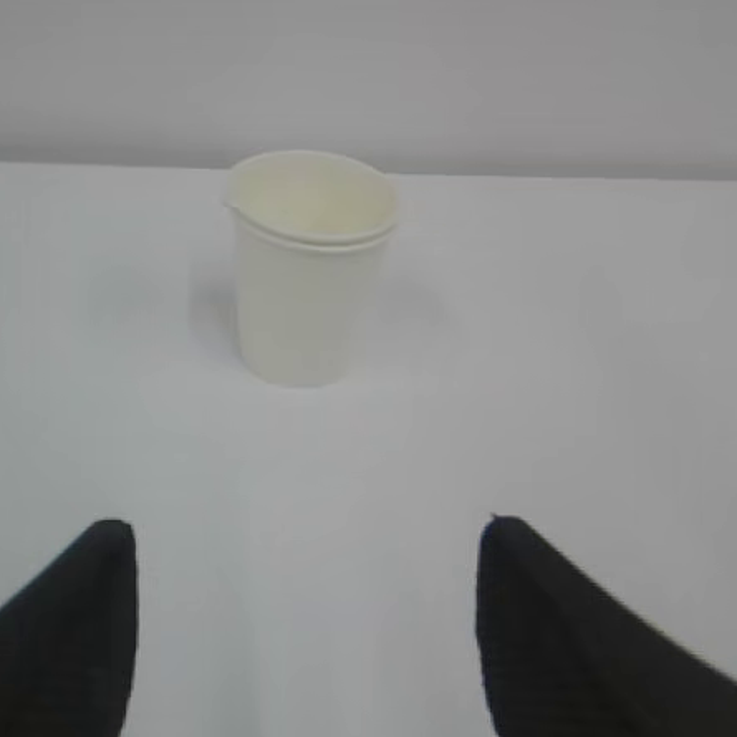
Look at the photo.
1. What's your best estimate of how long the paper cup is? Give it in centimetres.
10.3
2. I'd like to know the width of the paper cup. Give it in centimetres.
6.1
3. depth from camera for the paper cup
Give it in centimetres.
31.7
